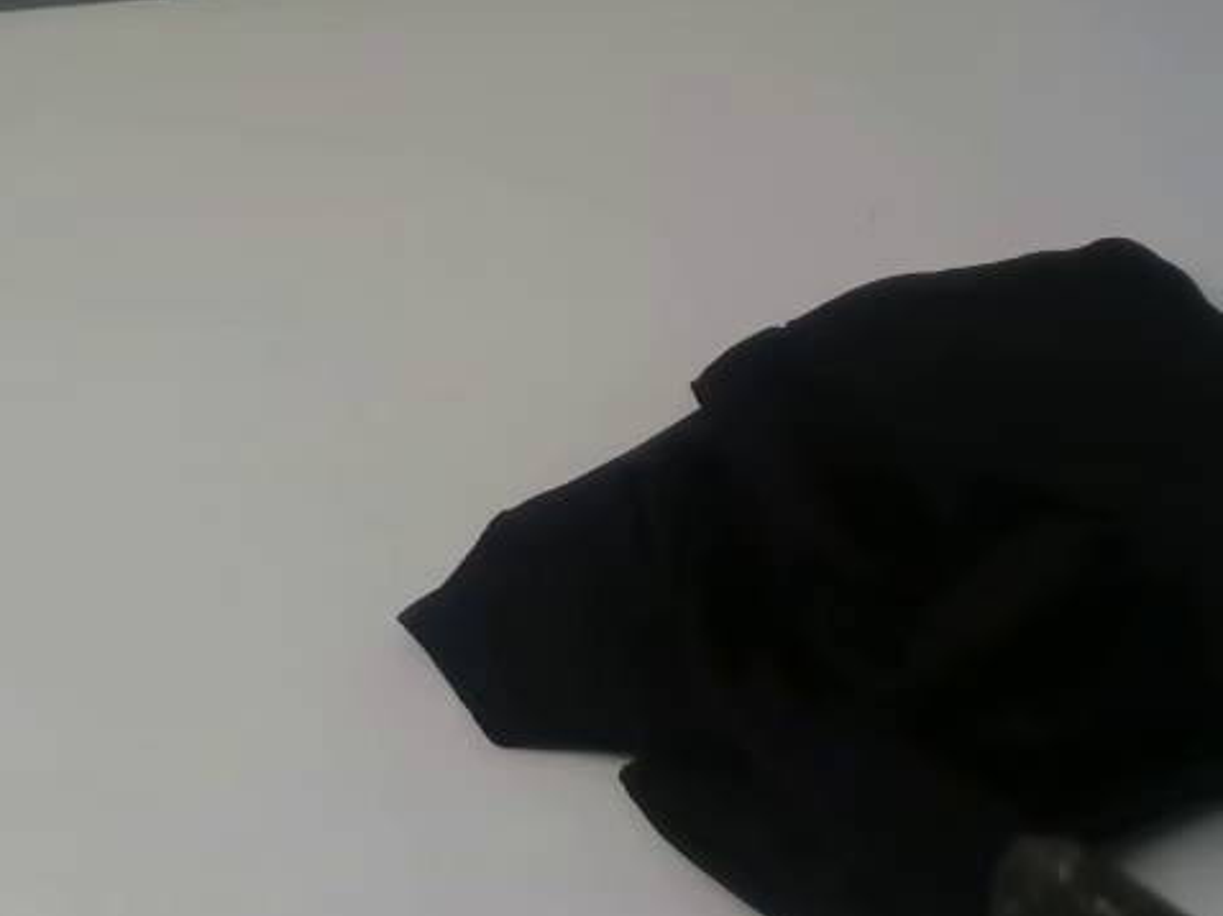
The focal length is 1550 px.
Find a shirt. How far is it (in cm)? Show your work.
Pixel: (891, 653)
Edge pixels: (713, 364), (1126, 833)
Size in the image = √((1126 - 713)² + (833 - 364)²) = 625 px
True size ≈ 15.9 cm
Depth = focal length · true size / size in the image = 1550 · 15.9 / 625 = 39.4 cm
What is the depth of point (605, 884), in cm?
40.7
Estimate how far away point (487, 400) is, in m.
0.519
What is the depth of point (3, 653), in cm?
45.9
